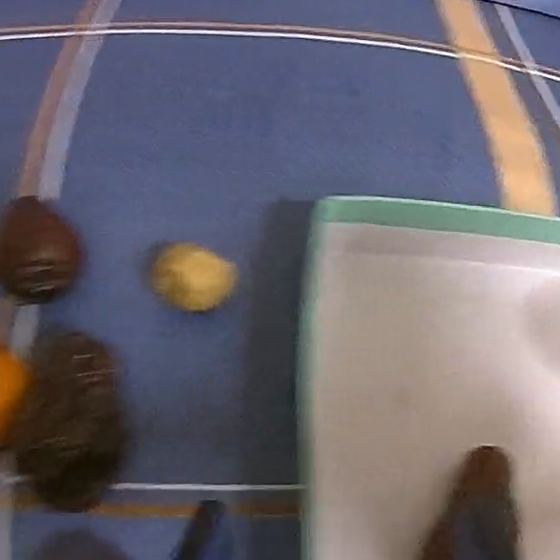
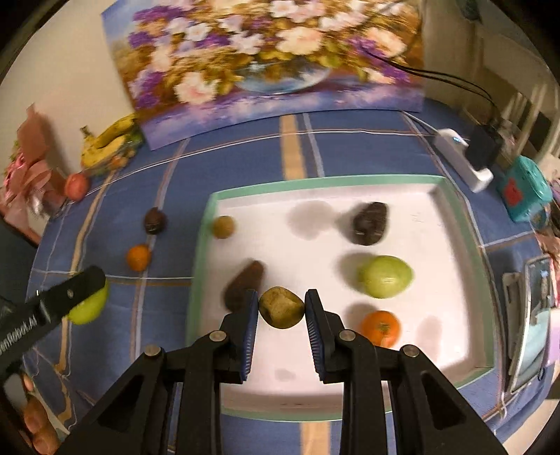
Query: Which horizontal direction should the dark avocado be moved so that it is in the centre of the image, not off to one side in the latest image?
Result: left
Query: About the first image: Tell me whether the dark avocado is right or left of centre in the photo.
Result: left
